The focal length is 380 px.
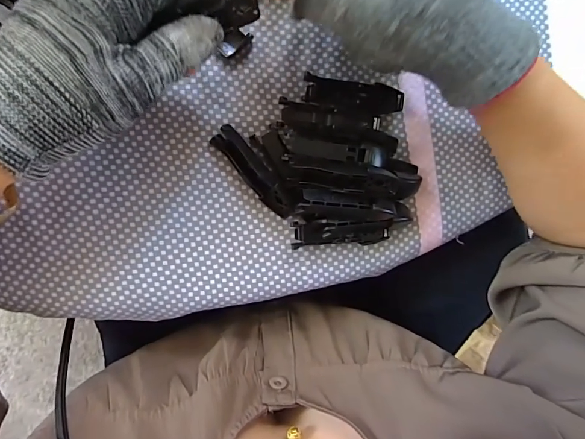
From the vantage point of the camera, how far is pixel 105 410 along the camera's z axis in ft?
0.749

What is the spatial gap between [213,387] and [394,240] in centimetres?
16.2

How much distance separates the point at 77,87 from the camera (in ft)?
0.502

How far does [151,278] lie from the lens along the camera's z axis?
247 millimetres

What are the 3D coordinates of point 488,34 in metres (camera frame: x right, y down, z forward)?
(0.093, -0.087, 0.178)

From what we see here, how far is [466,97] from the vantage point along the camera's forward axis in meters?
0.199

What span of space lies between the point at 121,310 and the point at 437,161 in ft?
0.795

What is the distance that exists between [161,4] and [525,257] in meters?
0.290

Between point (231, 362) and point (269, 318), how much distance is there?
54 mm

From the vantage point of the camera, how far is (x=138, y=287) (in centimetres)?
24.7

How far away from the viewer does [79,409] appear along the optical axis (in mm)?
223

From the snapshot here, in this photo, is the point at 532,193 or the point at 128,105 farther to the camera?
the point at 532,193

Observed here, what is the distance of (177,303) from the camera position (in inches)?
9.98

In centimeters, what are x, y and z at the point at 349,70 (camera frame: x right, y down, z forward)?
(3.9, -10.2, 25.7)

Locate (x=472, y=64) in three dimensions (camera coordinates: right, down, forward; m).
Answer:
(0.088, -0.076, 0.185)

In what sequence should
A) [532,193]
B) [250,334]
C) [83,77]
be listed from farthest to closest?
1. [250,334]
2. [532,193]
3. [83,77]

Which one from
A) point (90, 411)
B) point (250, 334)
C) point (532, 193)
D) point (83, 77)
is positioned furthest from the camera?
point (250, 334)

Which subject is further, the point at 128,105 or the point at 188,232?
the point at 188,232

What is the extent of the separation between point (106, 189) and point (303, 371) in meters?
0.188

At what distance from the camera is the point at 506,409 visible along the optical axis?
206 millimetres

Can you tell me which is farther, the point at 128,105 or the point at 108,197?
the point at 108,197

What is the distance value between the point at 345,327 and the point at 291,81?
0.195 m

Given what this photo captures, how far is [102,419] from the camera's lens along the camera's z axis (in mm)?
223
